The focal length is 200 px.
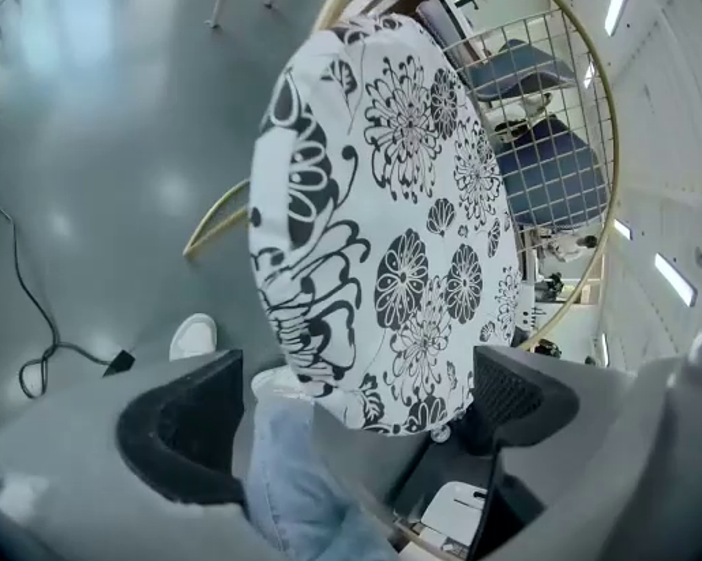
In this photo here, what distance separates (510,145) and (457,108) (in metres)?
0.75

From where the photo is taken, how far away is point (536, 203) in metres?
0.55

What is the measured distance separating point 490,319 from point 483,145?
0.26 meters

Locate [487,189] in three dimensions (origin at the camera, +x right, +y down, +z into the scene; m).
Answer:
(0.207, -0.133, 0.258)

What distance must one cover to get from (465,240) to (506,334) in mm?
170

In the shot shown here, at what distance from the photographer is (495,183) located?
267 millimetres

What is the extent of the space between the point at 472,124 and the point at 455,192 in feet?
0.41

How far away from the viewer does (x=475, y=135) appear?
0.22 m

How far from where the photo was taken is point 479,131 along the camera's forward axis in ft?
0.73

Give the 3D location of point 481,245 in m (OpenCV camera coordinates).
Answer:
(0.180, -0.044, 0.251)

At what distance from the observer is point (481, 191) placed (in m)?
0.25

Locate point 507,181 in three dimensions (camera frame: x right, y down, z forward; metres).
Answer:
(0.600, -0.362, 0.611)

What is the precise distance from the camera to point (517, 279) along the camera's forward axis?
0.28m

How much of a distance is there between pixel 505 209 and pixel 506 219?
0.75 inches

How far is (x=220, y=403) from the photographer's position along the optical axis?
7.9 cm

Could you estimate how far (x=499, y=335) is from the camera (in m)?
0.26

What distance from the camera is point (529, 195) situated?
565mm
